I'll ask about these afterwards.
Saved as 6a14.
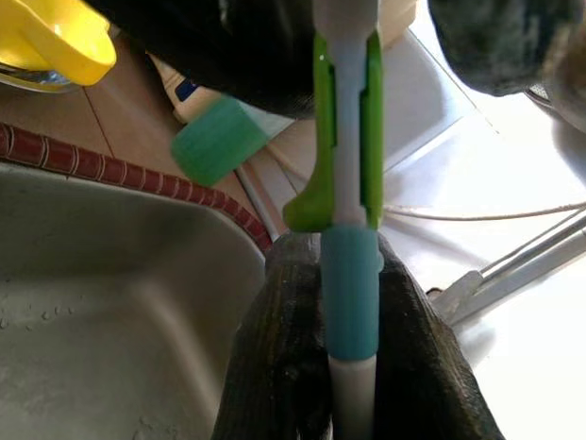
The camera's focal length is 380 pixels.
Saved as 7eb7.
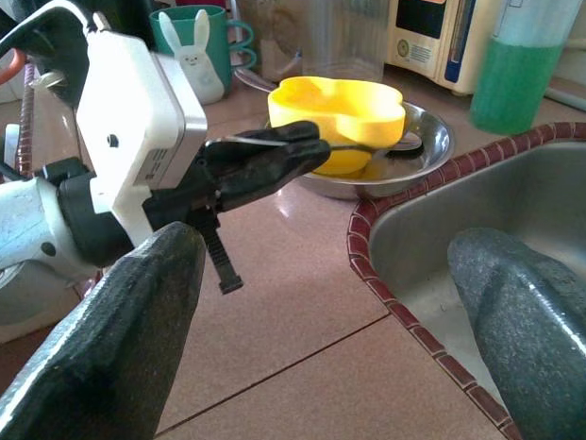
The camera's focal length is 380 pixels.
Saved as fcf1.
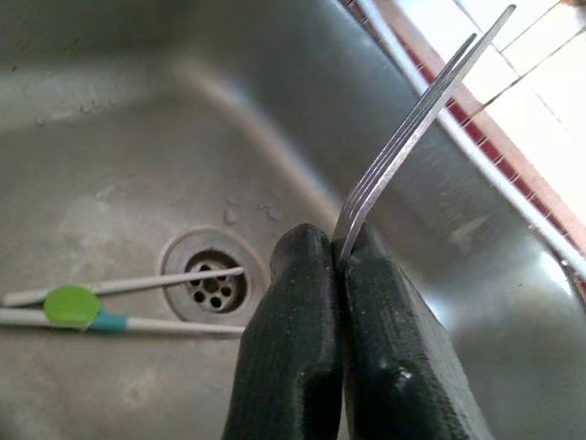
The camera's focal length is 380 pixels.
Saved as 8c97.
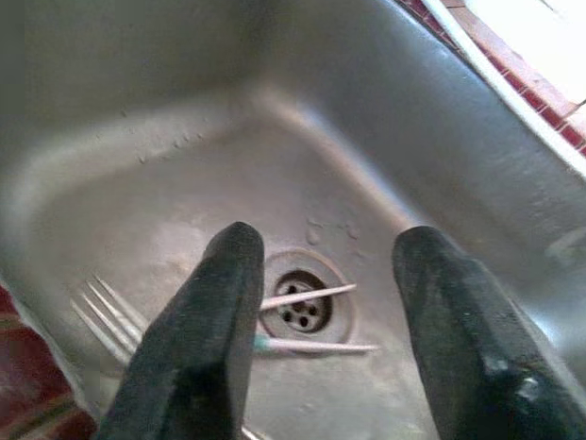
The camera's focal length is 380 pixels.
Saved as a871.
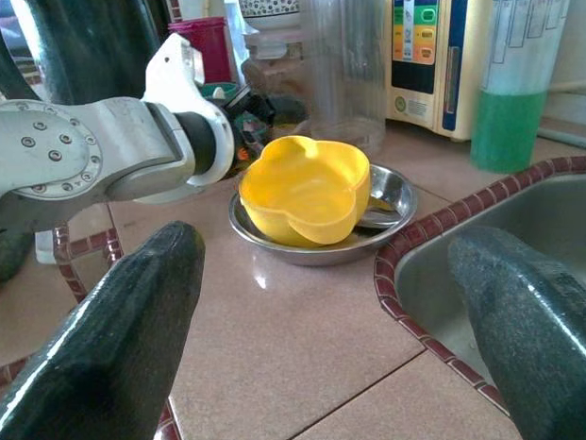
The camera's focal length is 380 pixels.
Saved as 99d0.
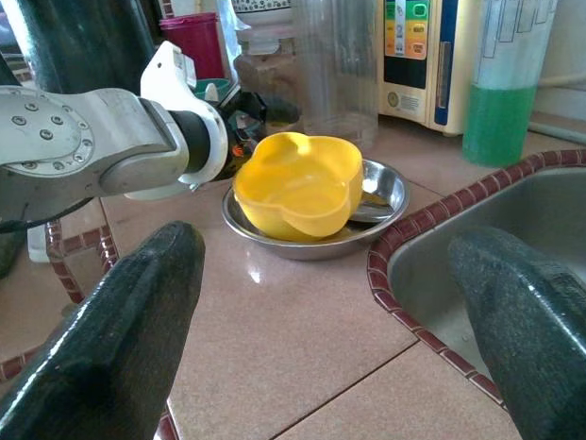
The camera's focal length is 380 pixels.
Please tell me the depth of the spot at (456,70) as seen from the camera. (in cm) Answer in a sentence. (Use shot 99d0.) It's 39.5 centimetres away.
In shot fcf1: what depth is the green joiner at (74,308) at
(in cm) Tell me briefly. 22.8 centimetres from the camera.
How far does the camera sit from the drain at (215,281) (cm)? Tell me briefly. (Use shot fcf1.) Maybe 28.9 centimetres.
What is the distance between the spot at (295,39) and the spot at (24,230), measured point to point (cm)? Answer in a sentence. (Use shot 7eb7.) It's about 36.7 centimetres.
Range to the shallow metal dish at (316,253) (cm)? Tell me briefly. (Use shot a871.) About 27.7 centimetres from the camera.
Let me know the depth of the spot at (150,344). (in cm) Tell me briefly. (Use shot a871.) Looks like 6.8 centimetres.
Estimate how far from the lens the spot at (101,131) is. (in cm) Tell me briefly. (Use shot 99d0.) Roughly 22.0 centimetres from the viewpoint.
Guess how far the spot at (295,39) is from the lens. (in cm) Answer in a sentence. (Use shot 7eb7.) I'd say 43.5 centimetres.
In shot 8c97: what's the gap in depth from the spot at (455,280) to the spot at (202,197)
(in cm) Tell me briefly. About 23.6 centimetres further away.
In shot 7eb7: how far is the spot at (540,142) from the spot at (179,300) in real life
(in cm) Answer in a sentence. It's about 41.1 centimetres.
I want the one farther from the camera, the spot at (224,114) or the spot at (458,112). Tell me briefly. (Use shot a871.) The spot at (458,112), I'd say.
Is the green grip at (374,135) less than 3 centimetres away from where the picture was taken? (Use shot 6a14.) no
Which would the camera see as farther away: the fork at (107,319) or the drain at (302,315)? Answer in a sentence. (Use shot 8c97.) The drain is the farther one.
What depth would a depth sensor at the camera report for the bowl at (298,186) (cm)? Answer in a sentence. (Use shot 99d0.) I'd say 35.3 centimetres.
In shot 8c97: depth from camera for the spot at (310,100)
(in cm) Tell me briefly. Somewhere near 36.9 centimetres.
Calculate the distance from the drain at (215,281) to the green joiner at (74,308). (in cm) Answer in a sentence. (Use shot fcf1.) I get 9.4 centimetres.
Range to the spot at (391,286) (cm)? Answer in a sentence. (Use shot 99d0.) The camera is 29.8 centimetres from the spot at (391,286).
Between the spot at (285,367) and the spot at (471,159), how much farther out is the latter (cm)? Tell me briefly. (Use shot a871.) 19.2 centimetres, approximately.
